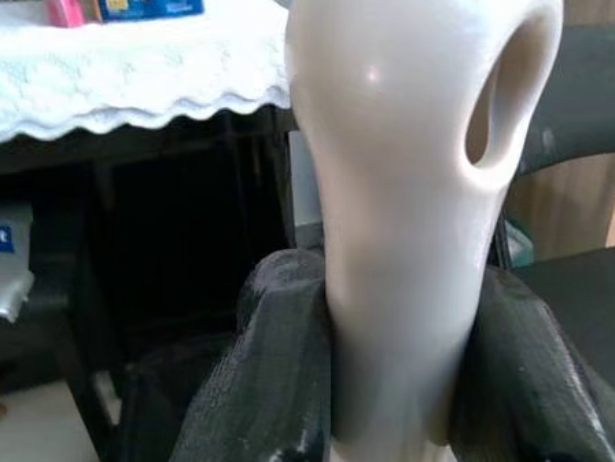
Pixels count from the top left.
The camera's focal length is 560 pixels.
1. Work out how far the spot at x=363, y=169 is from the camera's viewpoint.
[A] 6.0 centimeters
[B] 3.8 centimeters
A
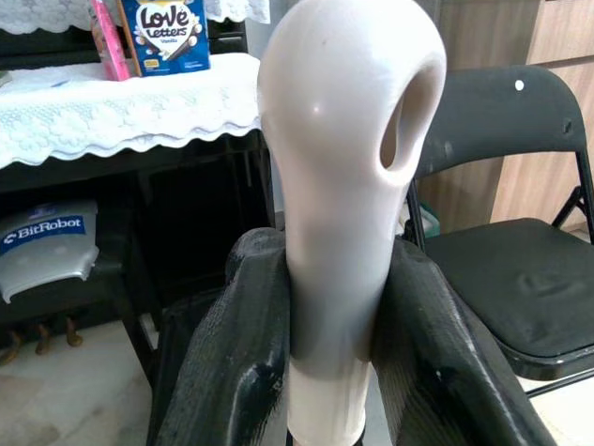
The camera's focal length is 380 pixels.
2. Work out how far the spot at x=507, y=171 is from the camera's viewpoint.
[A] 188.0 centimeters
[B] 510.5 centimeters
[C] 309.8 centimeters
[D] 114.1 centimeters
D
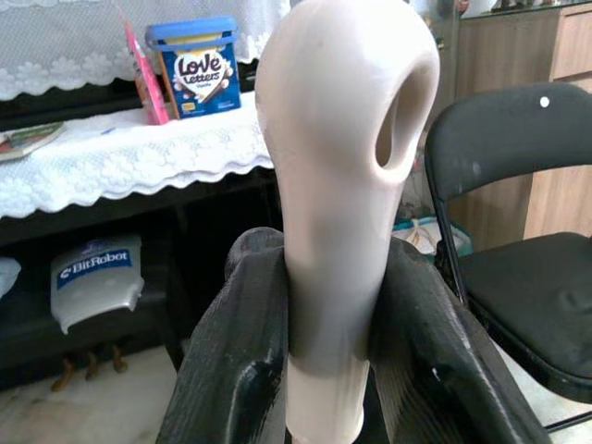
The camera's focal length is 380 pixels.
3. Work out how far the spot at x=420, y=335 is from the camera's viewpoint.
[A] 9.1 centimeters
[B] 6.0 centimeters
B
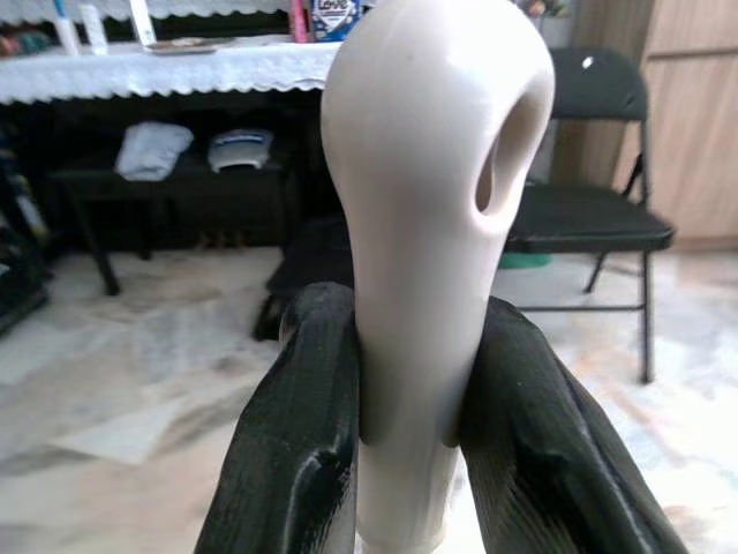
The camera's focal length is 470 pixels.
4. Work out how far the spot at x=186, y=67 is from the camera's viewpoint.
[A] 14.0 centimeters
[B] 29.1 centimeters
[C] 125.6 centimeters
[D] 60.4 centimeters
C
